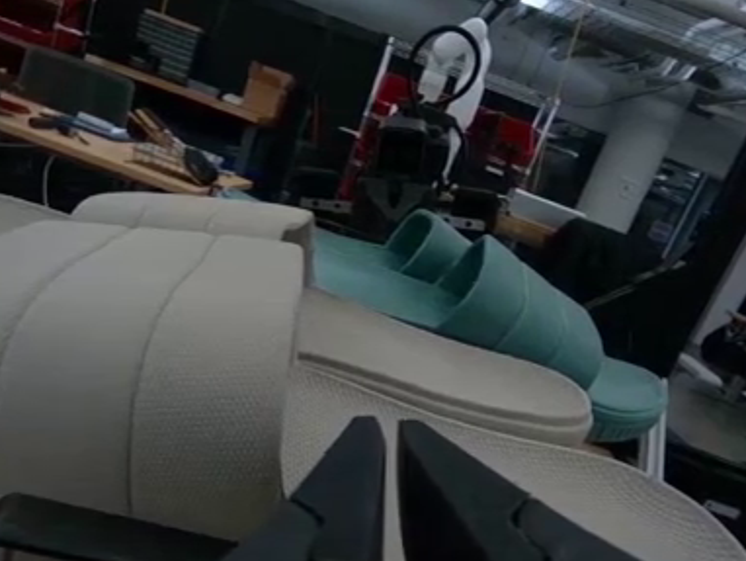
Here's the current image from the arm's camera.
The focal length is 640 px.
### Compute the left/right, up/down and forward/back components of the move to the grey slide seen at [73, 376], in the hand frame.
Left 2.2 in, up 0.5 in, forward 0.2 in.

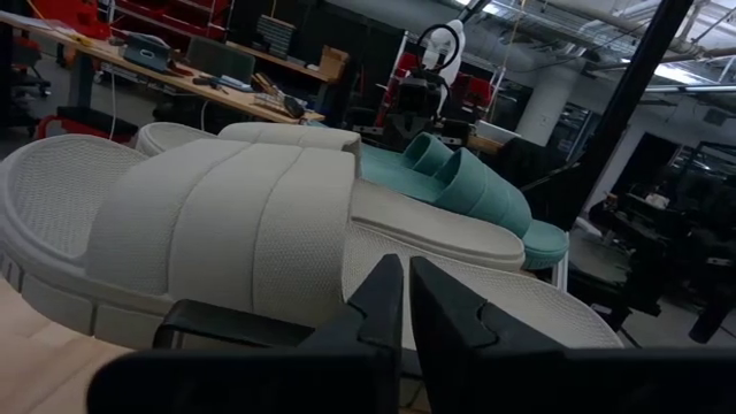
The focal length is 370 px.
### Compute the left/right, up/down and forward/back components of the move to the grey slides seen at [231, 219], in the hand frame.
Left 2.0 in, up 0.6 in, forward 0.2 in.

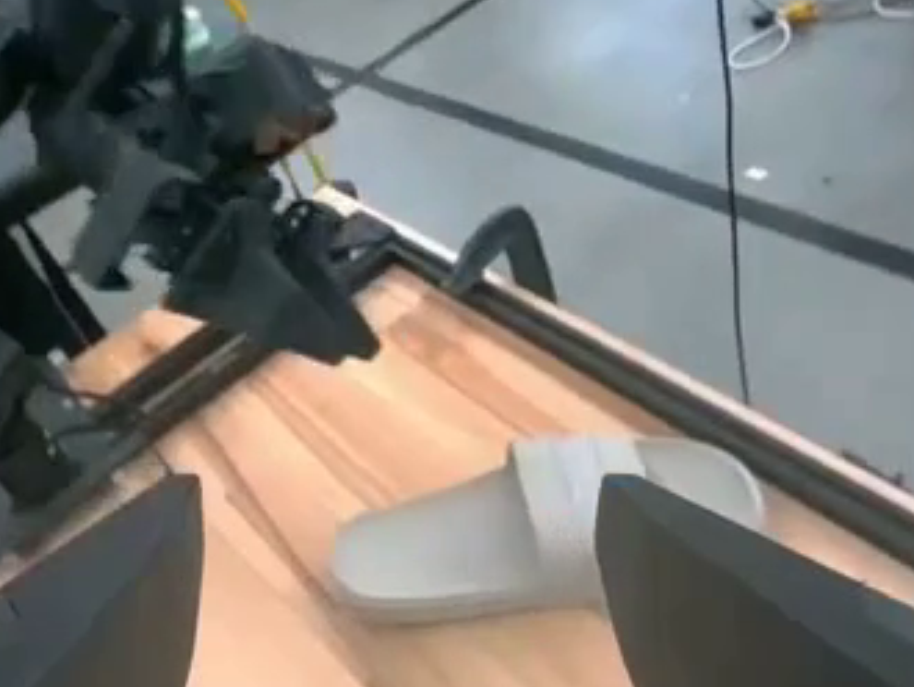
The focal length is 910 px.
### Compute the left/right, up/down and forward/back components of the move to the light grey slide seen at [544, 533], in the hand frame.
Right 4.3 in, down 8.7 in, forward 13.7 in.

